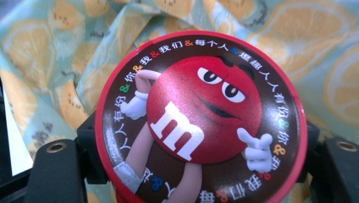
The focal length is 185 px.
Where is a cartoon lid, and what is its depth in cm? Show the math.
Pixel: (199, 117)
Endpoints: (96, 116), (304, 116)
Apparent size = 304 − 96 = 208 px
True size ≈ 7.6 cm
Depth = focal length × true size ÷ apparent size = 185 × 7.6 ÷ 208 = 6.8 cm
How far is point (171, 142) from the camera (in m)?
0.06
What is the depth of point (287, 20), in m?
0.10
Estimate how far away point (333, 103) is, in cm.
8.6
